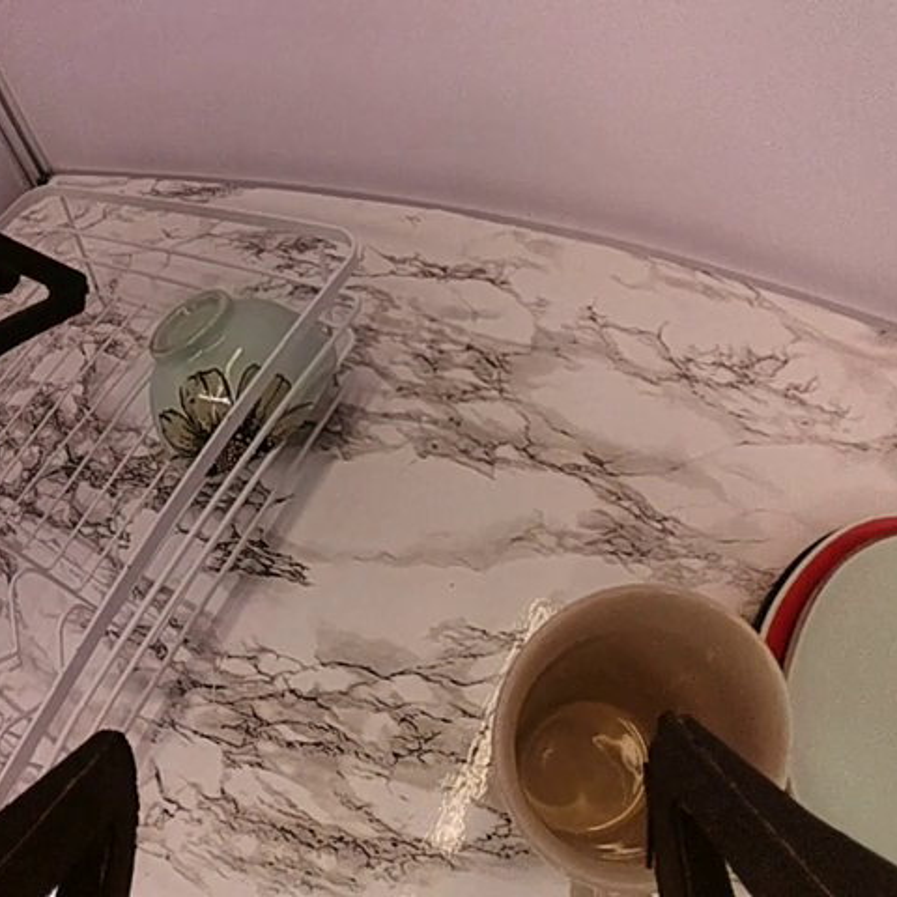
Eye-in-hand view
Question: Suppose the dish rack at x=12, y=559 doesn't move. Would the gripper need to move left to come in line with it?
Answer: yes

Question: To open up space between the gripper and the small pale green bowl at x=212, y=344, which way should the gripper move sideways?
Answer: right

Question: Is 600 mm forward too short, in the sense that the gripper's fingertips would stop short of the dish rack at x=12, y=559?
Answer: no

